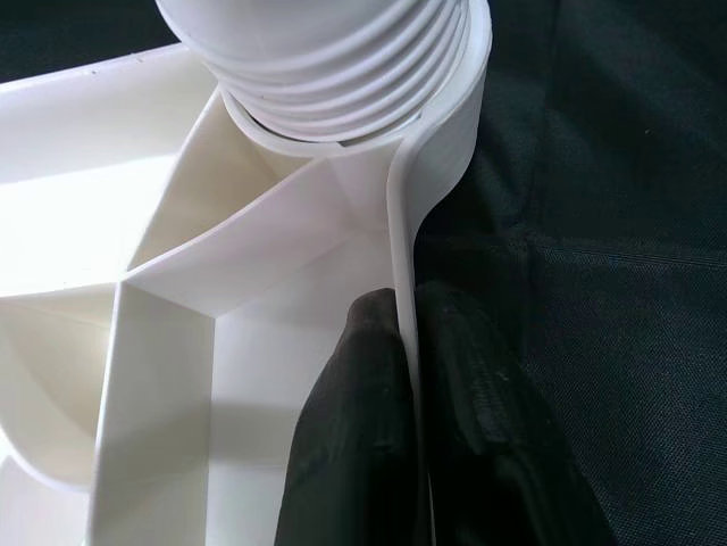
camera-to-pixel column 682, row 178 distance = 11.3 cm.
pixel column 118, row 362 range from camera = 10.4 cm.
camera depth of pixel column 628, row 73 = 12.6 cm.
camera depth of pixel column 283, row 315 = 13.0 cm.
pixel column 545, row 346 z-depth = 10.7 cm.
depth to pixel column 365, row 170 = 9.2 cm.
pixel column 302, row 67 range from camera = 6.9 cm.
